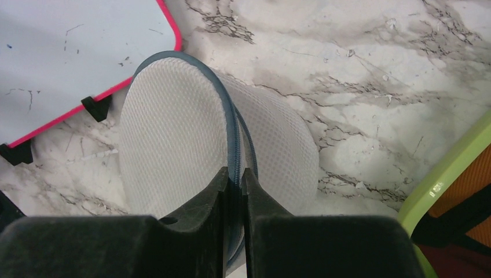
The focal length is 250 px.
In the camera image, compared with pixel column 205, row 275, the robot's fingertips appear higher.
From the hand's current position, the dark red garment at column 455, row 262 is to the right.
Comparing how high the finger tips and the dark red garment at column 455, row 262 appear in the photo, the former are higher.
